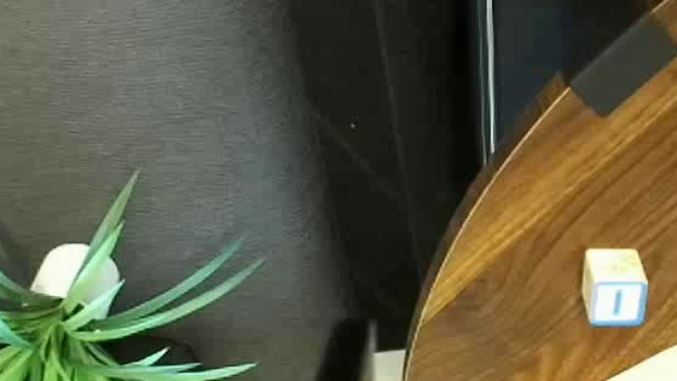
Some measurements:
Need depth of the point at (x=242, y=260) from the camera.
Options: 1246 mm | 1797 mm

1246 mm

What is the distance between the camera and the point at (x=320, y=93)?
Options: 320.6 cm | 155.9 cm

155.9 cm

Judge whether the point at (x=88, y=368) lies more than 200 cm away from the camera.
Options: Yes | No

No

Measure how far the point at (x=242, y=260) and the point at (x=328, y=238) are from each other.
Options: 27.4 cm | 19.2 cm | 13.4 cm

13.4 cm

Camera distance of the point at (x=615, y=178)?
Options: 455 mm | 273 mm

455 mm

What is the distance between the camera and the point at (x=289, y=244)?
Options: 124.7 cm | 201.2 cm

124.7 cm

